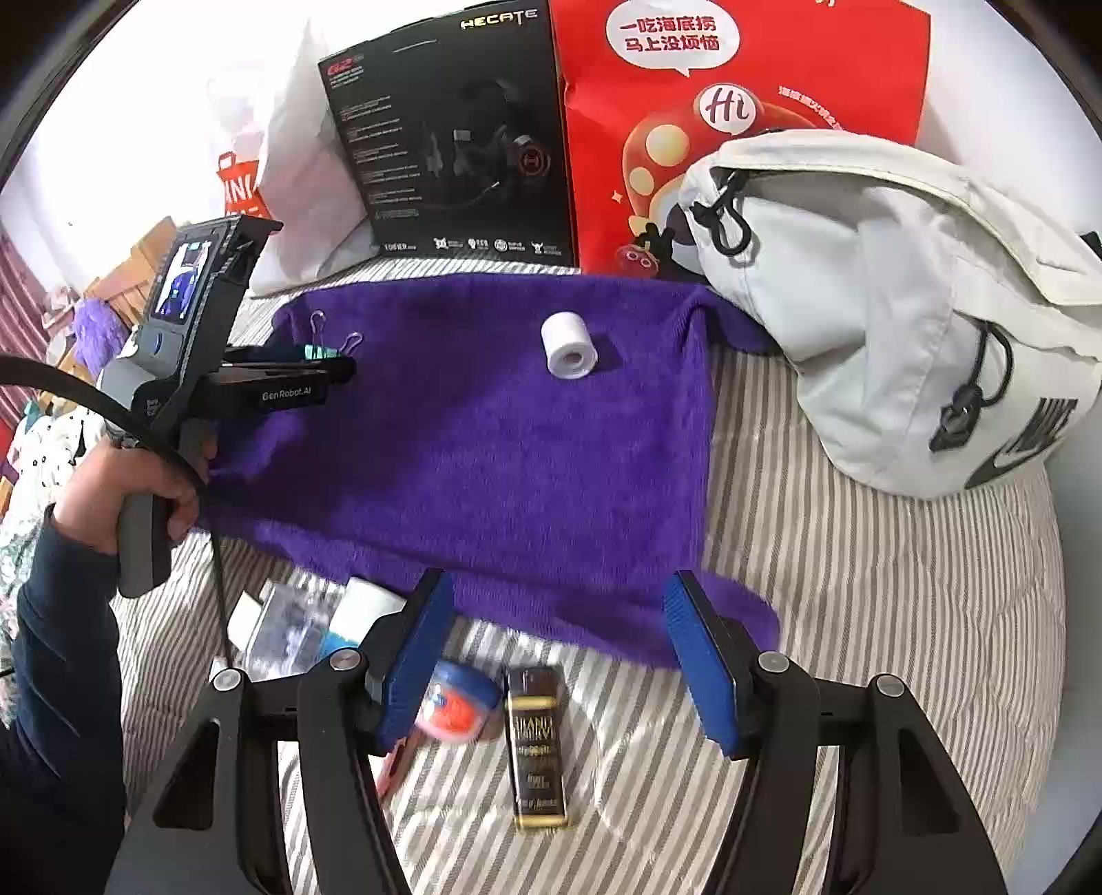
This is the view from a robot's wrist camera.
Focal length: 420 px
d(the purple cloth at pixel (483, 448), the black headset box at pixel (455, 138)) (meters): 0.24
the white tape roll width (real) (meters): 0.03
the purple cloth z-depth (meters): 0.24
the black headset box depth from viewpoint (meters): 0.25
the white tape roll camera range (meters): 0.23
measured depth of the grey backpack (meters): 0.12
